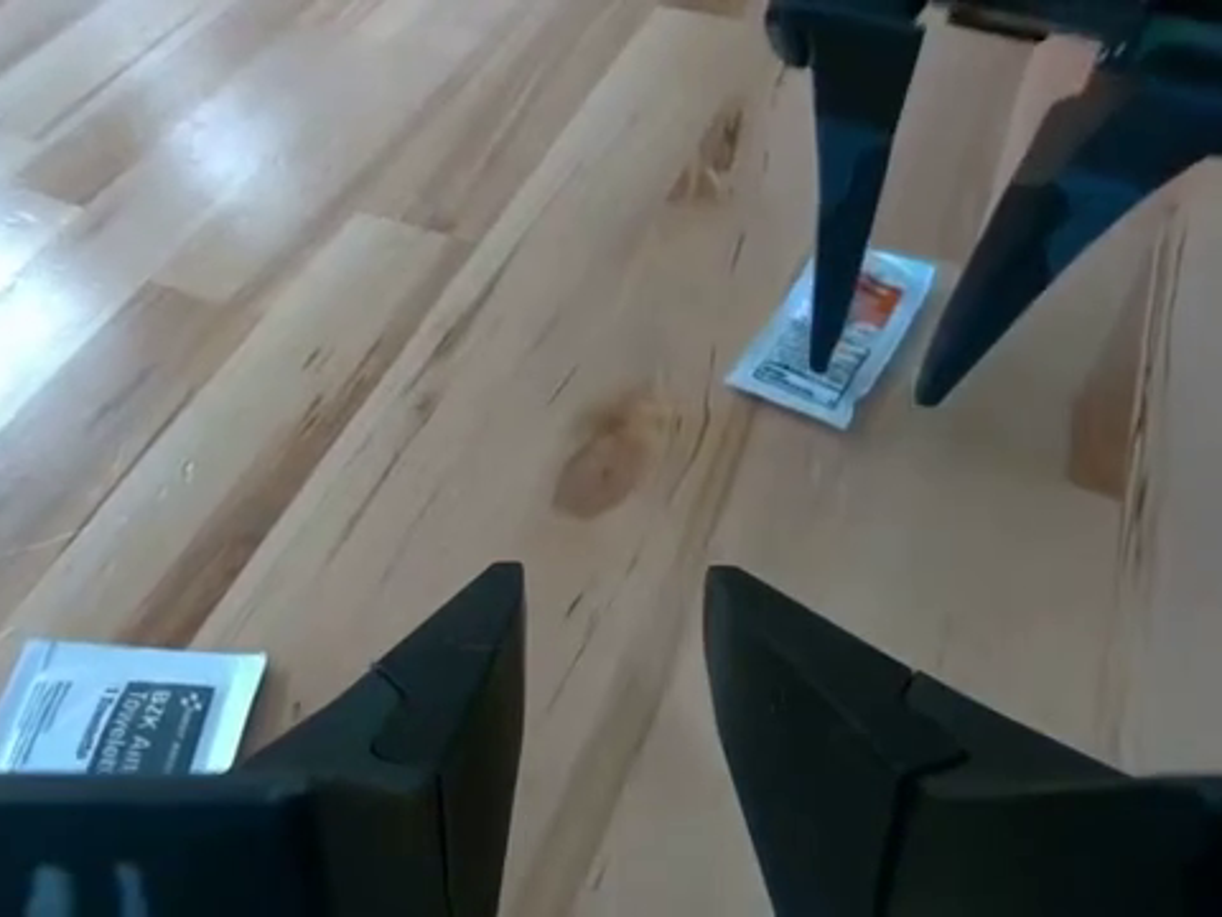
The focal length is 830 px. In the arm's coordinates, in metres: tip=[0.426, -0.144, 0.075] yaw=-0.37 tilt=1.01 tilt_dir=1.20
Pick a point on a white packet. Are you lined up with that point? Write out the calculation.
White packet: pixel (123, 711)
Spot straight below the gripper: (603, 768)
Offset right in the picture ≈ -0.100 m
Offset up in the picture ≈ 0.013 m
Picture right, in the arm's axes = (cos(yaw), sin(yaw)) = (cos(-0.37), sin(-0.37)) = (0.932, -0.362)
Picture up, in the arm's axes = (-sin(yaw), cos(yaw)) = (0.362, 0.932)
Move = offset right × picture right + offset up × picture up = -0.100 × (0.932, -0.362) + 0.013 × (0.362, 0.932) = (-0.088, 0.048) m
Target = tip + move = (0.426, -0.144) + (-0.088, 0.048) = (0.338, -0.096) m
Length of the move = √((-0.088)² + 0.048²) = 0.100 m
Lined up (within 0.02 m)? 0.100 ≥ 0.02, so no
